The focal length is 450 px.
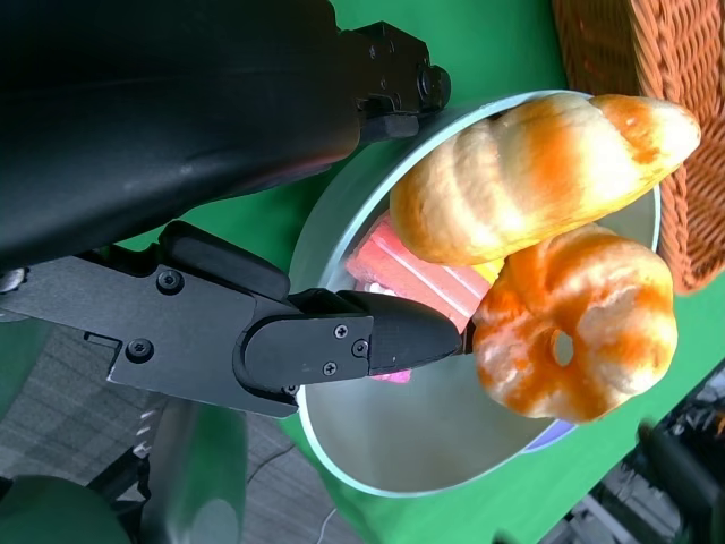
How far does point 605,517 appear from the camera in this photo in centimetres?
180.9

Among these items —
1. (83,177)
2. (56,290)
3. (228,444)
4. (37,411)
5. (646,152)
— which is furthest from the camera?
(37,411)

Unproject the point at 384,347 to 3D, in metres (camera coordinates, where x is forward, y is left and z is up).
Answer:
(0.138, -0.004, -0.023)

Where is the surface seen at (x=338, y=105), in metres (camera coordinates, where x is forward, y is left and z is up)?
(0.095, 0.007, 0.036)

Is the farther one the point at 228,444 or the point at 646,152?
the point at 228,444

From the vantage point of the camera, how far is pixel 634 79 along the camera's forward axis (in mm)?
210

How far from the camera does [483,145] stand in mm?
147

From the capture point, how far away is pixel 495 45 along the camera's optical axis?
251 millimetres

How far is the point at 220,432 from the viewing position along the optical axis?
17.12 inches

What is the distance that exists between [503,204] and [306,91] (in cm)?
8.2

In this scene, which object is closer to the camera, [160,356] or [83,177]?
[83,177]

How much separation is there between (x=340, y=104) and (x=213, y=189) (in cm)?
3.5

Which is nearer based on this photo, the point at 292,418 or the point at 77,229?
the point at 77,229

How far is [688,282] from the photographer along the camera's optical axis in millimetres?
289

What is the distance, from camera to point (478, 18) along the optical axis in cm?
24.0

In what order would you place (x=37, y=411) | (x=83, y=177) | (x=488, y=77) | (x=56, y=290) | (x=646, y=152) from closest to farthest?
(x=83, y=177), (x=56, y=290), (x=646, y=152), (x=488, y=77), (x=37, y=411)

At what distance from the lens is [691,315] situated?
516 mm

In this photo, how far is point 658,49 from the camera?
0.192 m

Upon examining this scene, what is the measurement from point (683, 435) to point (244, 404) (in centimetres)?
291.6

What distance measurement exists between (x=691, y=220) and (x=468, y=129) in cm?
26.4

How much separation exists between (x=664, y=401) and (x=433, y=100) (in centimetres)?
62.2

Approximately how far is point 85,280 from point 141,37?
0.156ft

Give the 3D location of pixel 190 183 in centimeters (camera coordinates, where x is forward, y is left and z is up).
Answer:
(7.2, 2.9, 1.5)
